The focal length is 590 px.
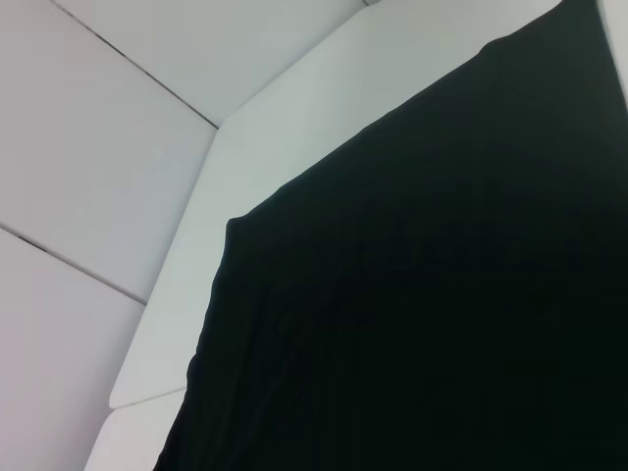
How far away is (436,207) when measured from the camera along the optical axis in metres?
0.51

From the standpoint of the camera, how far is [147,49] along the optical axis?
101.7 centimetres

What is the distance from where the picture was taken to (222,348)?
0.66 metres

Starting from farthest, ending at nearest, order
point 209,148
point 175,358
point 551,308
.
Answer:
point 209,148 > point 175,358 > point 551,308

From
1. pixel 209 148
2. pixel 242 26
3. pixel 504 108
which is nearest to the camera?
pixel 504 108

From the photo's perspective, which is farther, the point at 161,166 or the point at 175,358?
the point at 161,166

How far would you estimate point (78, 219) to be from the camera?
35.48 inches

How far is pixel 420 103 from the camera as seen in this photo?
0.63 meters

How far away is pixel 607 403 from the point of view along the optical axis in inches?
12.47

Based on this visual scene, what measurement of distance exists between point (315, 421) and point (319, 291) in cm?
13.6

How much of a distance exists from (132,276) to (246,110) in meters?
0.35

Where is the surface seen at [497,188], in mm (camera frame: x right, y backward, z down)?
(140, -469, -38)

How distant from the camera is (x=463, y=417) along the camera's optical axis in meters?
0.38

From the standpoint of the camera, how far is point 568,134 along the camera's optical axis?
1.458 feet

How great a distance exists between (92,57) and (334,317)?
0.70 metres

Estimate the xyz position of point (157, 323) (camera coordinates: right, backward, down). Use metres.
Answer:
(-0.232, -0.852, 0.123)

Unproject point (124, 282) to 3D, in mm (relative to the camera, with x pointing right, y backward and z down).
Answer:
(-302, -923, 69)

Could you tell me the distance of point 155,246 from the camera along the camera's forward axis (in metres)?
0.97

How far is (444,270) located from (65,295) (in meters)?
0.61

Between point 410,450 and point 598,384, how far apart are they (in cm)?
13.0

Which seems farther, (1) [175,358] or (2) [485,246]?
(1) [175,358]

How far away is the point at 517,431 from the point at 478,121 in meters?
0.29

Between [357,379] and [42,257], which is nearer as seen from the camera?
[357,379]
